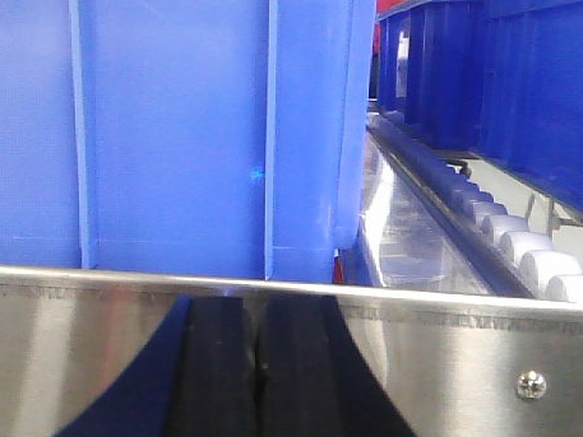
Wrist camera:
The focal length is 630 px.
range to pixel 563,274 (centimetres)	25.7
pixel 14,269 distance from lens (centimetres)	22.0
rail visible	YES
